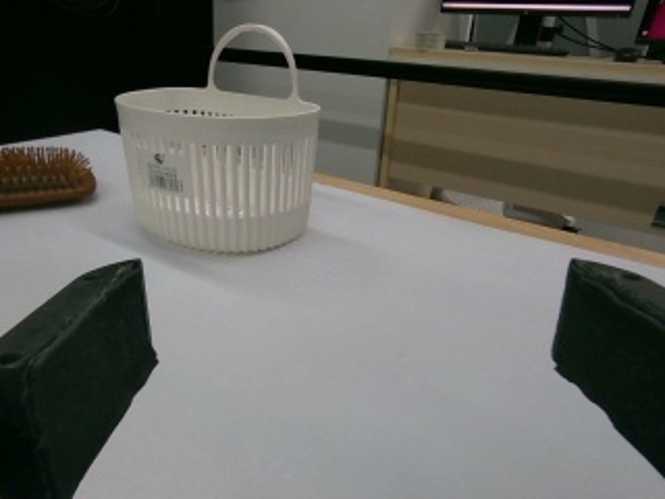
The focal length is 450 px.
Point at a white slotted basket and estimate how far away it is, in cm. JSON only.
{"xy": [219, 173], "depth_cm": 30.6}
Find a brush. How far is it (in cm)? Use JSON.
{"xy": [11, 177], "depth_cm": 39.8}
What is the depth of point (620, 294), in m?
0.079
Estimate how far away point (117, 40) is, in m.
1.504
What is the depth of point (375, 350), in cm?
24.1
